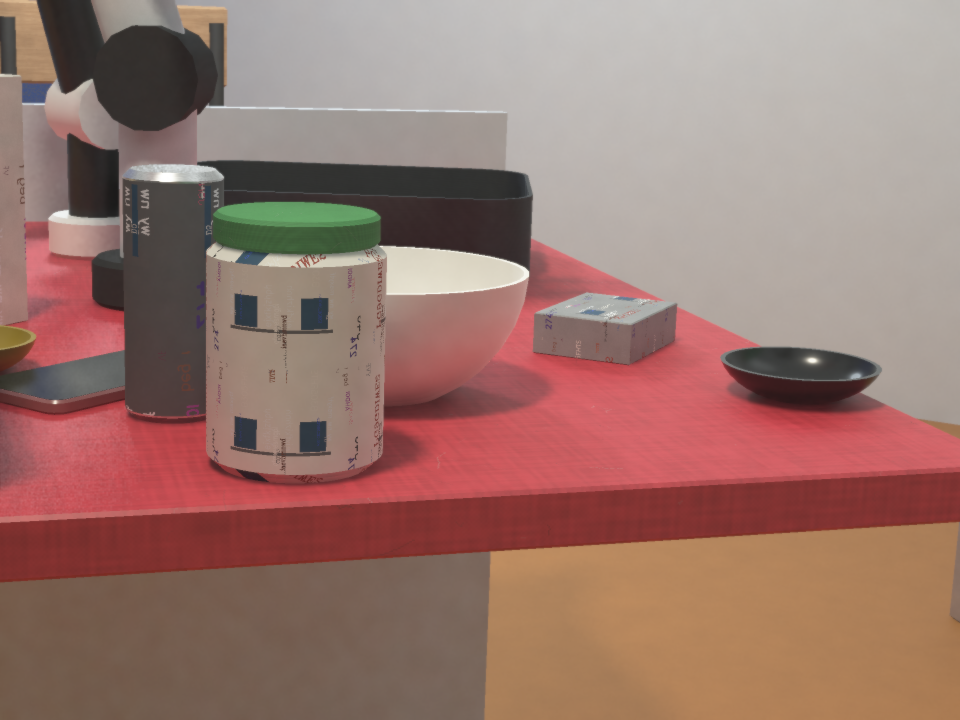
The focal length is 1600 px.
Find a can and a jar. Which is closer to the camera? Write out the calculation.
Can: pixel (167, 288), depth ≈ 83.5 cm
Jar: pixel (295, 341), depth ≈ 73.6 cm
Comparison: 73.6 < 83.5
Closer: jar
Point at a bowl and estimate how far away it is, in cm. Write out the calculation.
Position in the image: (800, 368)
Opposite edges: (726, 370), (873, 381)
Size in pixels = √((873 - 726)² + (381 - 370)²) = 147 px
Actual size ≈ 8.5 cm
Distance from the camera = focal length × actual size / size in pixels = 1600 × 8.5 / 147 = 92.5 cm
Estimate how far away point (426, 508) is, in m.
0.746
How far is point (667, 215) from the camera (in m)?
3.794
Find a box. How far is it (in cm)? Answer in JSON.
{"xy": [604, 328], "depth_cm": 103.8}
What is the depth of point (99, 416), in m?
0.864
